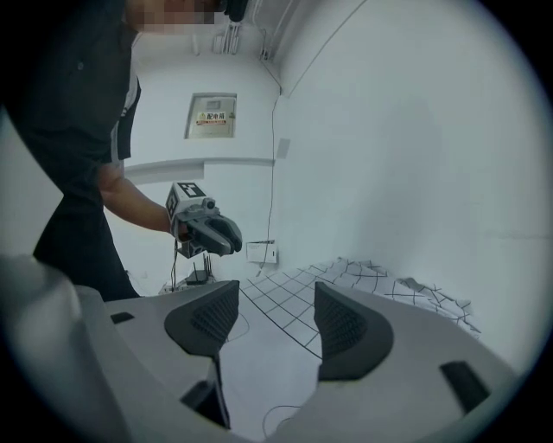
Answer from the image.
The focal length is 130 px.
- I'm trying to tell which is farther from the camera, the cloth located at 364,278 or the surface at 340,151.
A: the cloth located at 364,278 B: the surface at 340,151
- B: the surface at 340,151
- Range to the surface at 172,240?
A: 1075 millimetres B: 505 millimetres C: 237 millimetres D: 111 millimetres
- A: 1075 millimetres
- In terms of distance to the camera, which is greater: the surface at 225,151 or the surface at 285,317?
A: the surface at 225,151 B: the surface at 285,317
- A: the surface at 225,151
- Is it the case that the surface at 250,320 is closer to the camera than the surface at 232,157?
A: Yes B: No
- A: Yes
